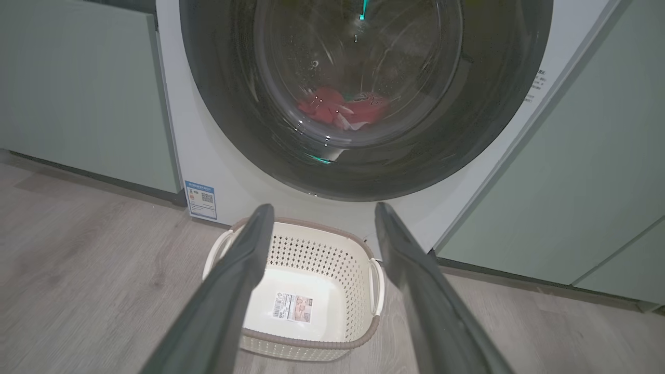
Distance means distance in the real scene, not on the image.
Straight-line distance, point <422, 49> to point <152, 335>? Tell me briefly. Somewhere around 716 millimeters.
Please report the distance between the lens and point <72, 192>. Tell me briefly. Depth: 683 millimeters.
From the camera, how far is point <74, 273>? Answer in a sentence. The camera is 529 millimeters from point <74, 273>.
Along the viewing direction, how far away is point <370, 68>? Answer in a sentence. It's 461 millimeters away.
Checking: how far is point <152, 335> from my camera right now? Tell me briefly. 479 millimeters from the camera.
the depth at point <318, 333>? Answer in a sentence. Point <318, 333> sits about 545 millimeters away.
